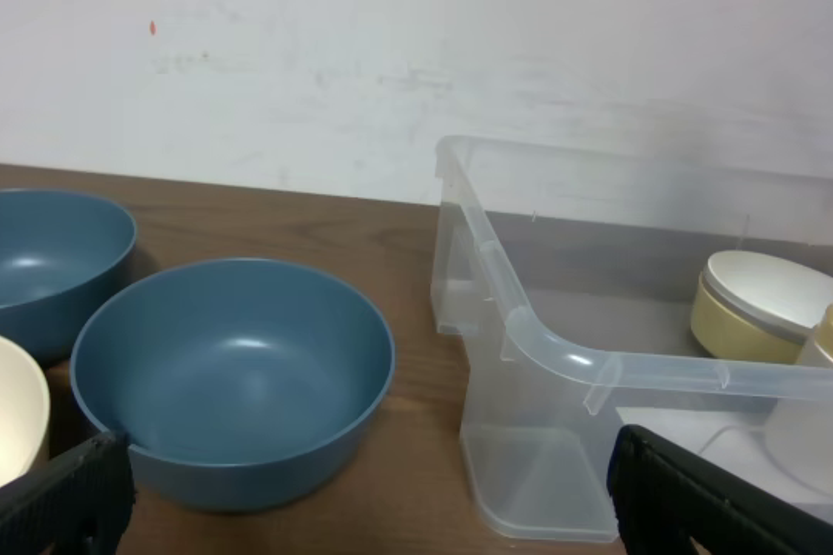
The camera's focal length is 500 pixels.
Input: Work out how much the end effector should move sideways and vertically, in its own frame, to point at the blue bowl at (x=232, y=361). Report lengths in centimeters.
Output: left: 8.9 cm / down: 12.9 cm
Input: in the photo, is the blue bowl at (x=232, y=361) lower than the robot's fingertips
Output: no
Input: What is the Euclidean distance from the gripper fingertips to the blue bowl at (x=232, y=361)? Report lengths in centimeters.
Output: approx. 26.4 cm
